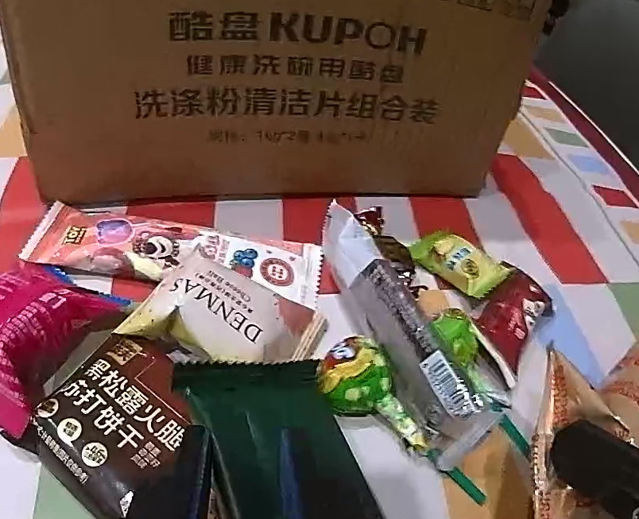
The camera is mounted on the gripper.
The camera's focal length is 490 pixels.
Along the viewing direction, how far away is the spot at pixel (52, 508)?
12.3 cm.

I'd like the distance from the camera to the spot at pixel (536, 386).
18.9 cm.

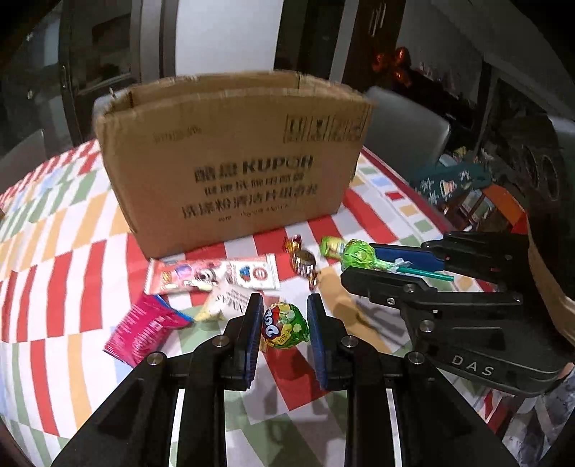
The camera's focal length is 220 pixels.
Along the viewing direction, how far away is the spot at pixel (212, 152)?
14.3 cm.

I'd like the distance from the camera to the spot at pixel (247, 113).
13.0 cm.

